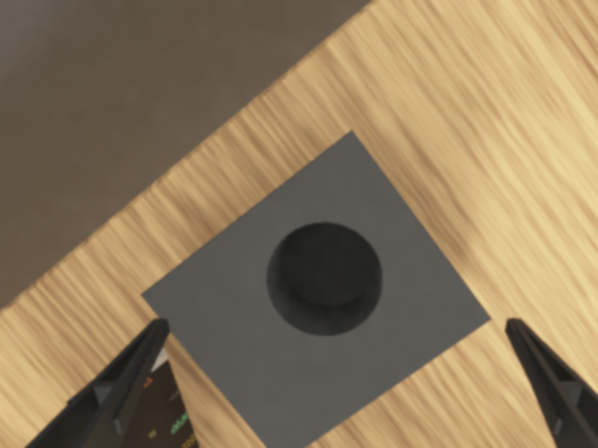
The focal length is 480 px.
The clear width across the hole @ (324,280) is 3.8 cm.
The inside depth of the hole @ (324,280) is 3.6 cm.
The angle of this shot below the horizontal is 81°.
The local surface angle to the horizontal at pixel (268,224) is 0°.
